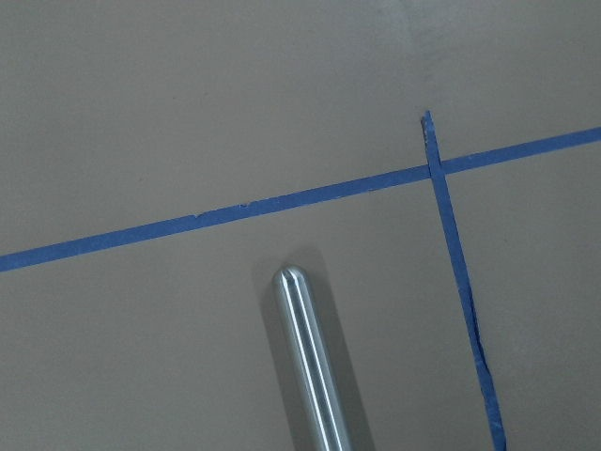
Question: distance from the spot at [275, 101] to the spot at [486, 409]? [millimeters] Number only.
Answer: 254

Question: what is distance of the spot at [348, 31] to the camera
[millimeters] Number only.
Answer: 301

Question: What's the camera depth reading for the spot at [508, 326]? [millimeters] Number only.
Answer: 303

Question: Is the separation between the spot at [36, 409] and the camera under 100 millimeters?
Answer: no

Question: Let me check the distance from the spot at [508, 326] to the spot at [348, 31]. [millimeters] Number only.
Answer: 232

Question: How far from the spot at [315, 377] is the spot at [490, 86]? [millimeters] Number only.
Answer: 234

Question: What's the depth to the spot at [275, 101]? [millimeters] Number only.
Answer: 293

